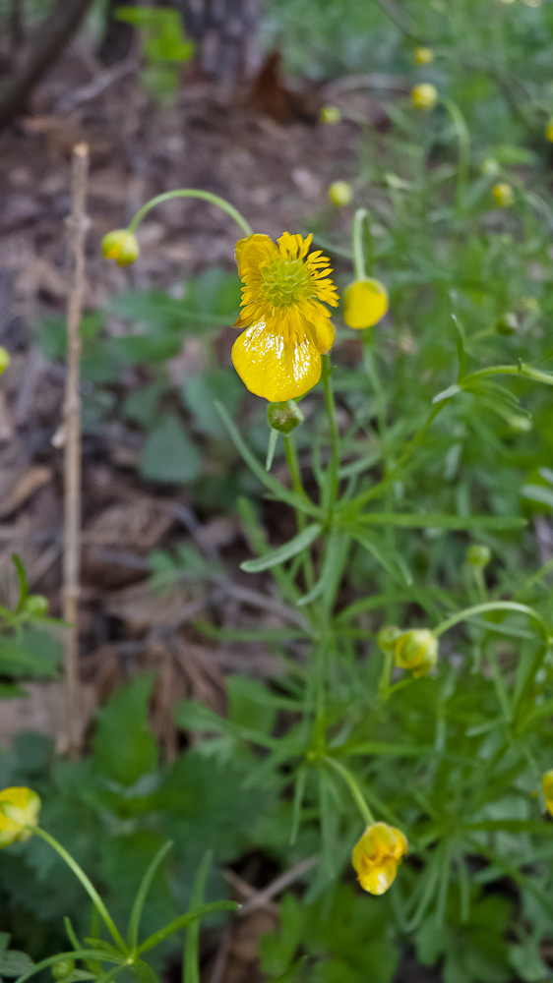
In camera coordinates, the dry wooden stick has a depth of 18.7 cm.
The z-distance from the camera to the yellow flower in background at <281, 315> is 12.9 cm.
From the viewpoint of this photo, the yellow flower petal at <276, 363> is 12.3 cm away.
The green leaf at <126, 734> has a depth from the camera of 18.2 cm.
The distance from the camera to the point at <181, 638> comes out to 22.1 cm.
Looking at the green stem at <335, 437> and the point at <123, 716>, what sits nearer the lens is the green stem at <335, 437>.
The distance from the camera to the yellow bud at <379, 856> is 13.0 cm.
